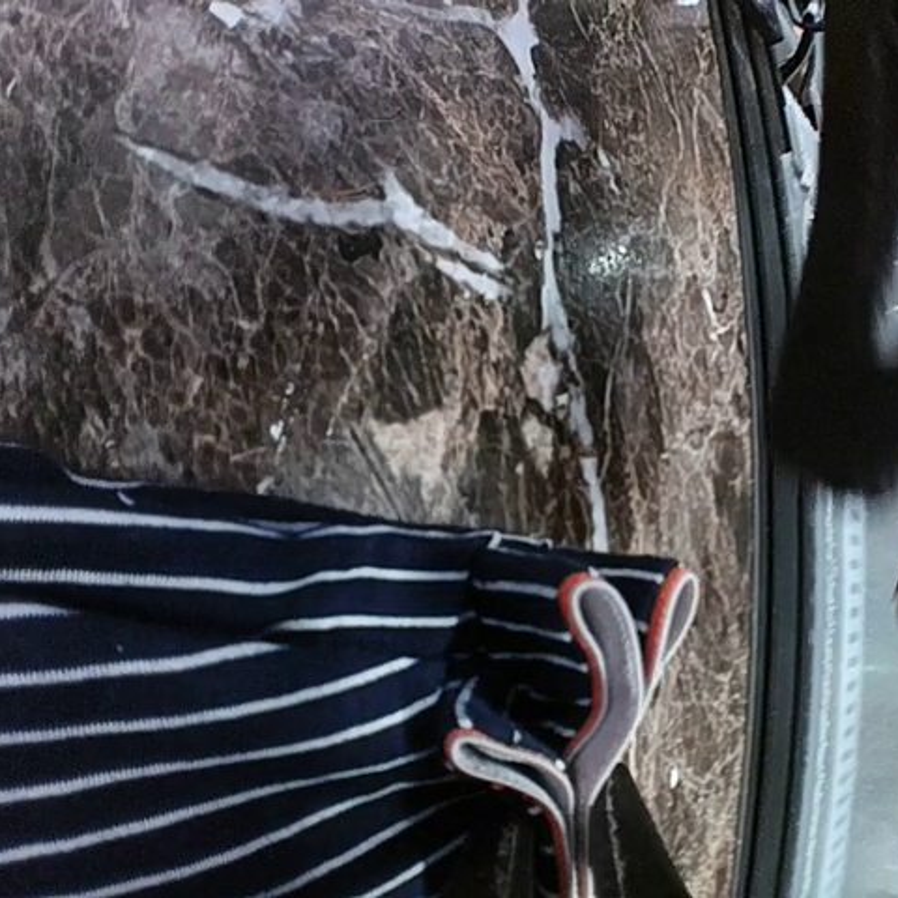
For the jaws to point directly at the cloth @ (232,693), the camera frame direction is up.
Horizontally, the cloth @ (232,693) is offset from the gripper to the left.
